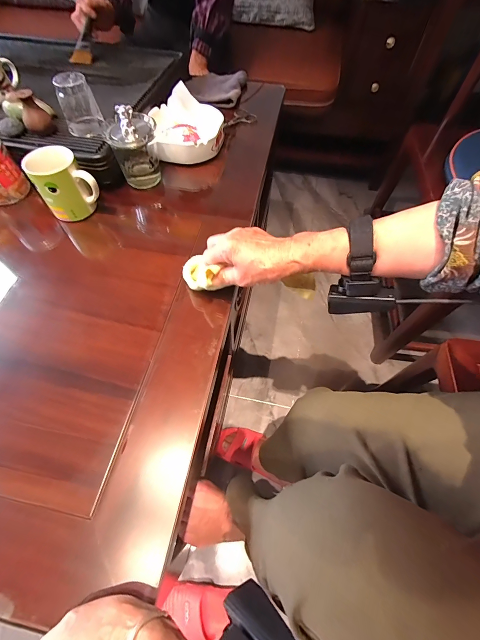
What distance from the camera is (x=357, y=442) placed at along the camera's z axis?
1.092ft

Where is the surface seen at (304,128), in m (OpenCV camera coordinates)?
(0.267, -0.793, 1.169)

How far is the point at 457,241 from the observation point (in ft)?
0.797

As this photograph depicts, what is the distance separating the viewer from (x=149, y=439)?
1.059 feet

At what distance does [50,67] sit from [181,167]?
47.1 centimetres

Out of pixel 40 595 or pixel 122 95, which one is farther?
pixel 122 95

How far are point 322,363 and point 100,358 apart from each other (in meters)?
0.713

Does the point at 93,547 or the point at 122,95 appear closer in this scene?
the point at 93,547

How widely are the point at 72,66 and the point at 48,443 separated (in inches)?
34.42

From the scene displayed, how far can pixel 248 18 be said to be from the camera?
1.219 meters

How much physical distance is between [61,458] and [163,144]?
0.542 m

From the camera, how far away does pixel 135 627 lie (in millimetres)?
217

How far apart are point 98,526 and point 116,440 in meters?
0.080

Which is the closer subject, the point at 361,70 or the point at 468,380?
the point at 468,380

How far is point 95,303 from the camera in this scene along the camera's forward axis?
0.413m

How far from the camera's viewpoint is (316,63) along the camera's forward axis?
1.301m

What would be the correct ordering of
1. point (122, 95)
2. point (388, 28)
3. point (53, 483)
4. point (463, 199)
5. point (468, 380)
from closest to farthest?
1. point (463, 199)
2. point (53, 483)
3. point (468, 380)
4. point (122, 95)
5. point (388, 28)

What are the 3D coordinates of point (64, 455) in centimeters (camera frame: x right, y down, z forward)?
(-19.6, 15.1, 31.5)

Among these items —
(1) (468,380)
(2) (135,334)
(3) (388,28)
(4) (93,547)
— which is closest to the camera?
(4) (93,547)

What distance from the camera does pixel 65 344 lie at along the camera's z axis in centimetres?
38.1

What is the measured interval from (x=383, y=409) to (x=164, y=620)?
0.296m

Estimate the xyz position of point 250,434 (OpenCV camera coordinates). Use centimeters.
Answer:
(2.9, 30.7, 75.7)

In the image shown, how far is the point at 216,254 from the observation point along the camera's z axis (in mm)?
342
